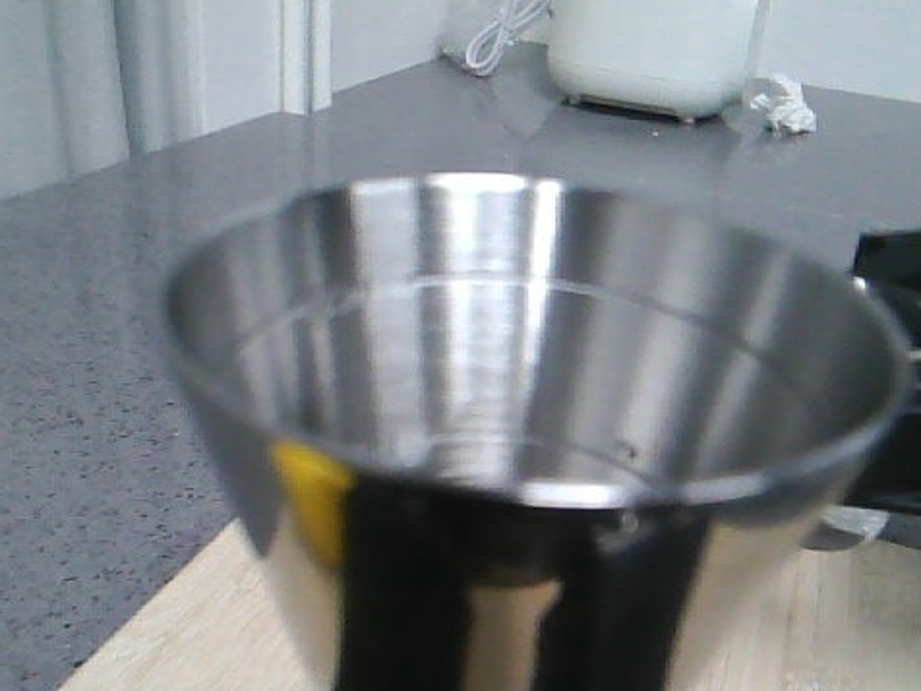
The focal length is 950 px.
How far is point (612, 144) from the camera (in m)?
0.862
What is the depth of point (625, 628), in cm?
6.2
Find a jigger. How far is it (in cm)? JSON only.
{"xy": [525, 420], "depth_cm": 12.2}
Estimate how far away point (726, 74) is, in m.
0.936
